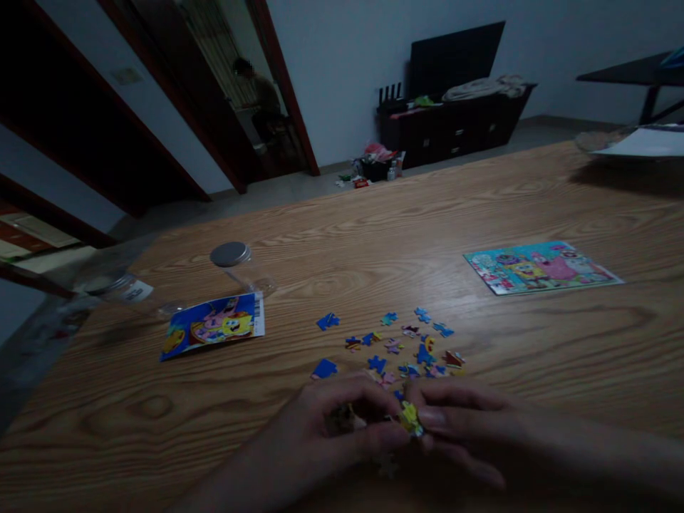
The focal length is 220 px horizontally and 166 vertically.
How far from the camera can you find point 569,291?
0.308m

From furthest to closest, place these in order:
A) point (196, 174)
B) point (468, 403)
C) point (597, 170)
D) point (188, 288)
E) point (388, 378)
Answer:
point (196, 174)
point (597, 170)
point (188, 288)
point (388, 378)
point (468, 403)

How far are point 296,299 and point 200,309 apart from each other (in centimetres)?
17.0

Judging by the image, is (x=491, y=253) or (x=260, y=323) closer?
(x=260, y=323)

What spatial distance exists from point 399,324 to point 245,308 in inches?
9.59

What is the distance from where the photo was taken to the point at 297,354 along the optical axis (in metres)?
0.292

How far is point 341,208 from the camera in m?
0.556

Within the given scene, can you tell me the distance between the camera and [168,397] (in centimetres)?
27.4

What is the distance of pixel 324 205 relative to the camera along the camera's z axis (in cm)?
58.7

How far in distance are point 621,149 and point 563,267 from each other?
0.408 meters

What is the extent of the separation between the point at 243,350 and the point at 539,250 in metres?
0.493

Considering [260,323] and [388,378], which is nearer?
[388,378]

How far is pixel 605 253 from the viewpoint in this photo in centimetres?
34.5

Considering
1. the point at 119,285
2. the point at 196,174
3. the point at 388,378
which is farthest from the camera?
the point at 196,174

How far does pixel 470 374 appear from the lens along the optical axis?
0.252m

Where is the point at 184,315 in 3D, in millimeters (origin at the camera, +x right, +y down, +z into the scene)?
(-269, 133, 363)

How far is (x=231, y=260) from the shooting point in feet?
0.965

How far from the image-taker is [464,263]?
369mm

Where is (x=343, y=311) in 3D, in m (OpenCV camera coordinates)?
(0.001, 0.108, 0.332)

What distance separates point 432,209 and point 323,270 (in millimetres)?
296

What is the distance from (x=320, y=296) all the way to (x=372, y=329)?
0.103 metres

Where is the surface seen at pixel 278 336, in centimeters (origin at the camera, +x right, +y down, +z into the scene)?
(-9.3, 15.3, 31.8)

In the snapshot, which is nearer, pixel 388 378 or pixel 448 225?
pixel 388 378
